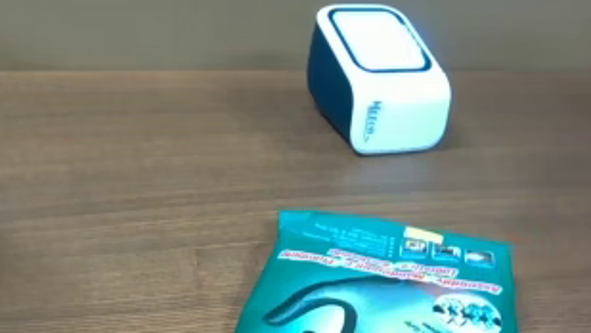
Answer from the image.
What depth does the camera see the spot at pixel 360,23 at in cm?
54.0 cm
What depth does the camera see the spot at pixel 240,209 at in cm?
42.3 cm
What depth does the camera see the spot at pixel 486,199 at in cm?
48.6 cm
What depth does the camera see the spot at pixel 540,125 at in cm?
62.0 cm
